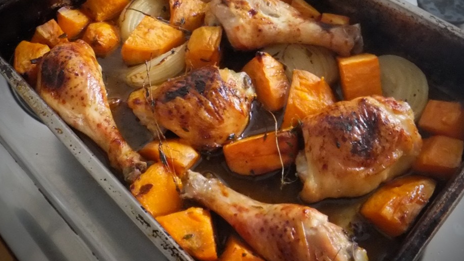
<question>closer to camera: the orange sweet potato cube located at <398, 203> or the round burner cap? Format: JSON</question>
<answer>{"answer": "orange sweet potato cube"}</answer>
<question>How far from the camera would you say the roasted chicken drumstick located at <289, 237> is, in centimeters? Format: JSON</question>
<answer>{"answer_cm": 43.4}</answer>
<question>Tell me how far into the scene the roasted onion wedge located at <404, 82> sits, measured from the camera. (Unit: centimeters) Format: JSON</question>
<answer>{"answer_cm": 51.4}</answer>
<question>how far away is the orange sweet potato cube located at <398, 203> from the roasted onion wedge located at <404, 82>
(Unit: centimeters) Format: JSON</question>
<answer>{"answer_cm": 10.3}</answer>
